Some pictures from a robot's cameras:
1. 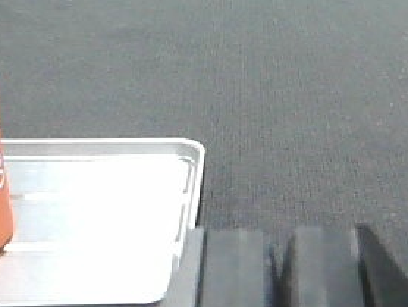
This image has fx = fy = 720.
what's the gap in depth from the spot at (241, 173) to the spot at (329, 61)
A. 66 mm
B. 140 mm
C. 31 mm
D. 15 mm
B
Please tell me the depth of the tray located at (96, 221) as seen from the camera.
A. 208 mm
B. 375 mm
B
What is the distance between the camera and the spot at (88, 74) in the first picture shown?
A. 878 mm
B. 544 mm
B
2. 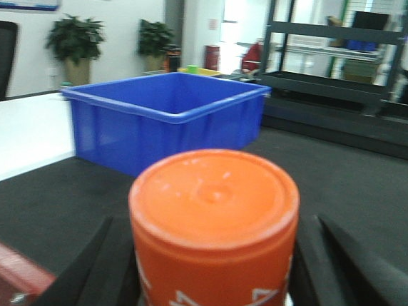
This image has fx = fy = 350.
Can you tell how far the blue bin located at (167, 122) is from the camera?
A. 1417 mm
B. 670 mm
B
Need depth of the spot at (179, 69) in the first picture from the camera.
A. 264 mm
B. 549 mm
B
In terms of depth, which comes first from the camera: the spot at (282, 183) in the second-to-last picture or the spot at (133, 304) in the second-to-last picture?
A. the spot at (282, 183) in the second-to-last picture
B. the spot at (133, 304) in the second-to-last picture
B
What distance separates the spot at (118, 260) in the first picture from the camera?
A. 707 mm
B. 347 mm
B
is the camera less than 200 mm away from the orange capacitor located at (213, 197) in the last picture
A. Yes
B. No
A
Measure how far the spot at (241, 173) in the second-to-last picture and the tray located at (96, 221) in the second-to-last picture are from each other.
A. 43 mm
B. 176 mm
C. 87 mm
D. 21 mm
C
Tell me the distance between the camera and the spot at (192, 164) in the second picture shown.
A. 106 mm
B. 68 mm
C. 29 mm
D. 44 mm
A
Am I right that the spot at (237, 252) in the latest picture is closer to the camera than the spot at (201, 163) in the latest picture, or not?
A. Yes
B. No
A
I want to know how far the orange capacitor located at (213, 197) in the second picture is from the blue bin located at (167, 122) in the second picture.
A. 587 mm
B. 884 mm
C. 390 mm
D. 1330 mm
A
